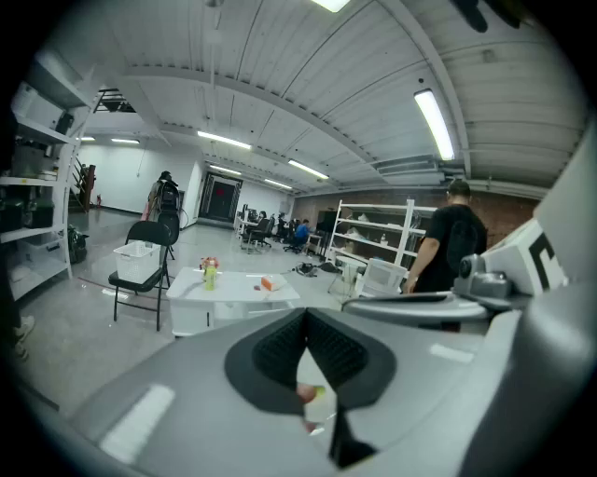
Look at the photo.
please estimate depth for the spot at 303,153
3320 millimetres
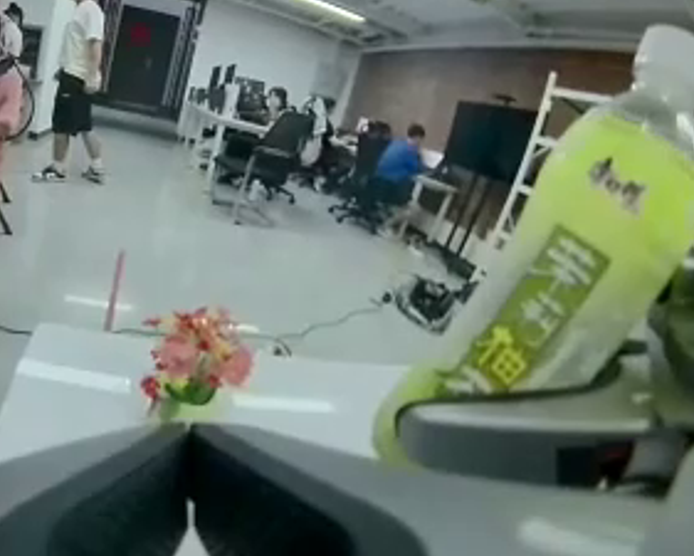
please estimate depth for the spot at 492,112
3817 millimetres
